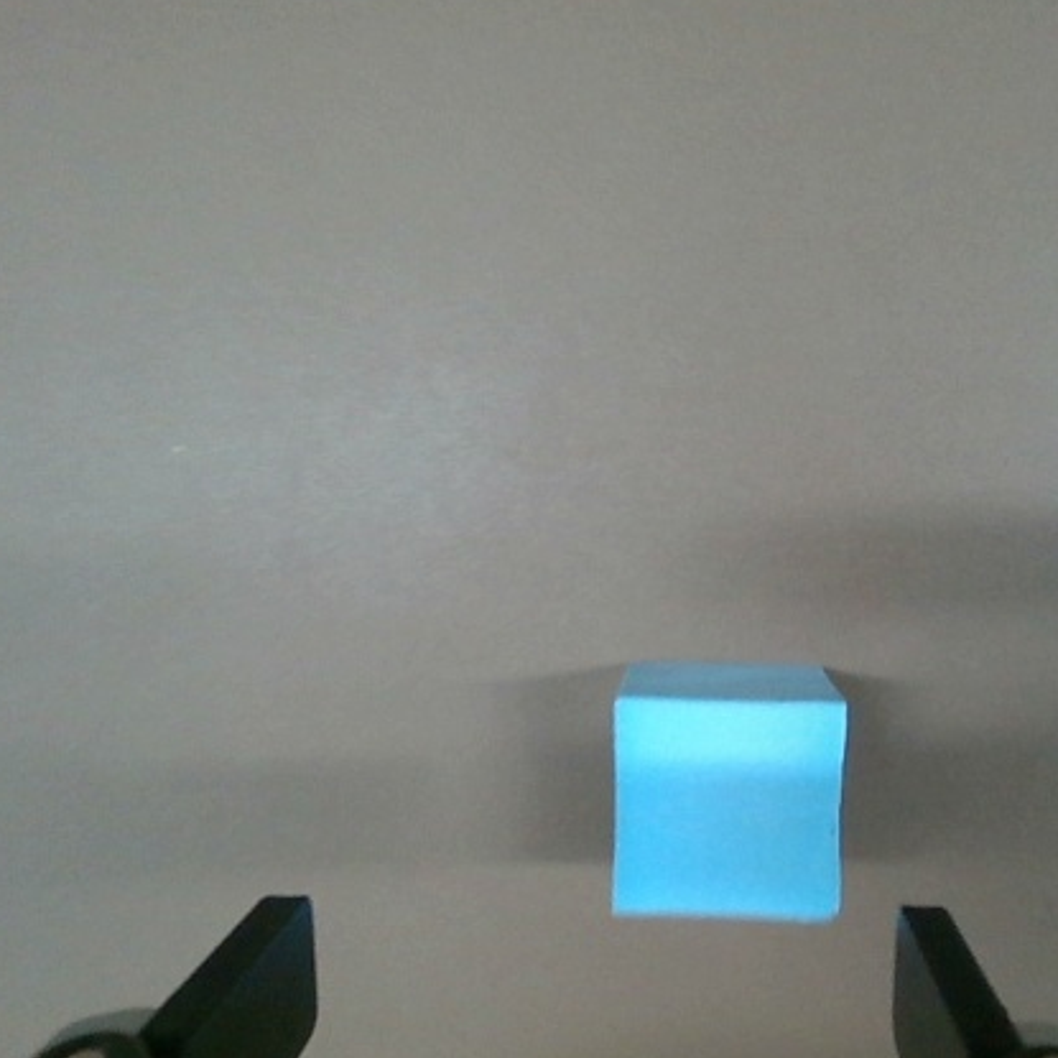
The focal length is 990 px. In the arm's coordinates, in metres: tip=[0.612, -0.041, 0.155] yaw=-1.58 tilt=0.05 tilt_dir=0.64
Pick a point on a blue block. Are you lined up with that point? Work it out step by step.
Blue block: at (727, 791)
Where the gripper would land: (639, 816)
Gap right in the image ≈ 0.023 m
Gap up in the image ≈ 0.005 m
Image right, in the arm's axes = (cos(yaw), sin(yaw)) = (cos(-1.58), sin(-1.58)) = (-0.009, -1.000)
Image up, in the arm's axes = (-sin(yaw), cos(yaw)) = (1.000, -0.009)
Move = gap right × image right + gap up × image up = 0.023 × (-0.009, -1.000) + 0.005 × (1.000, -0.009) = (0.005, -0.023) m
New position = tip + move = (0.612, -0.041) + (0.005, -0.023) = (0.617, -0.064) m
Distance to move = √(0.005² + (-0.023)²) = 0.024 m
Lined up (within 0.02 m)? 0.024 ≥ 0.02, so no
